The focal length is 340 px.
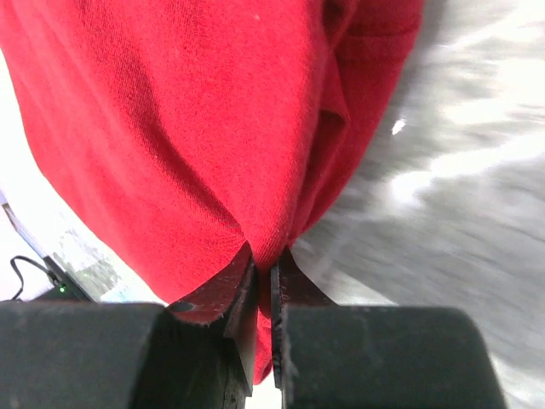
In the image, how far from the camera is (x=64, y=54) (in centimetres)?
17.2

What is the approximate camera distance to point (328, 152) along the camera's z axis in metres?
0.108

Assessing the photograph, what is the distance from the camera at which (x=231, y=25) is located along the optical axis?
108 millimetres

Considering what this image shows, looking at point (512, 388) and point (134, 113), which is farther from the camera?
point (134, 113)

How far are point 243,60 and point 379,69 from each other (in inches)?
1.76

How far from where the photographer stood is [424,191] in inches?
4.03

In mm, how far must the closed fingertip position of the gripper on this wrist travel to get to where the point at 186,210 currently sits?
42

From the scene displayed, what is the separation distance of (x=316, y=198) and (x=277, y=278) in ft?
0.121

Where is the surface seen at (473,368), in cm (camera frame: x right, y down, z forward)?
(1.7, 1.5, 3.0)

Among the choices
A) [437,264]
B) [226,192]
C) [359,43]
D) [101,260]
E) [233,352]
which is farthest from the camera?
[101,260]

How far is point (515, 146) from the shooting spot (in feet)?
0.269

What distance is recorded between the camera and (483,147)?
0.285 feet

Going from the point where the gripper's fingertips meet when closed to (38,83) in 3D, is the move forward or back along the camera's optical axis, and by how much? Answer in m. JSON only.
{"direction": "forward", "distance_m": 0.066}

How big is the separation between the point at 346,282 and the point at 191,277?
8.6 centimetres

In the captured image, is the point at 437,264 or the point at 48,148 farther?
the point at 48,148

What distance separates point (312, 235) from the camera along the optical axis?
0.144 meters

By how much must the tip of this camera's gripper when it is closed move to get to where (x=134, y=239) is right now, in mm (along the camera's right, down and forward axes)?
(-81, 3, 50)

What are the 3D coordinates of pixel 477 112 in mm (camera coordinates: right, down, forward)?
(50, -23, 84)

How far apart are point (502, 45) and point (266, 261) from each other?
8.9cm

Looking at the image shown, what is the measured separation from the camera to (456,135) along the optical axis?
9.0 centimetres

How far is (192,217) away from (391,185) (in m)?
0.093

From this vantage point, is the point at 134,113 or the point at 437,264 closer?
the point at 437,264

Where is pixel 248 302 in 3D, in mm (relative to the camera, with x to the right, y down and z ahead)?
(-8, 27, 91)

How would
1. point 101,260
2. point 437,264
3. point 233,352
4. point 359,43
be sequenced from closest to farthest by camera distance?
1. point 233,352
2. point 359,43
3. point 437,264
4. point 101,260

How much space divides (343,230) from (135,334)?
0.106m

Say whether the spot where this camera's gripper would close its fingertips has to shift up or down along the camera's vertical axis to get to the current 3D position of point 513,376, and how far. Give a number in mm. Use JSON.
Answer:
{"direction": "down", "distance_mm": 40}

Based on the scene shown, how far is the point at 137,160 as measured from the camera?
161mm
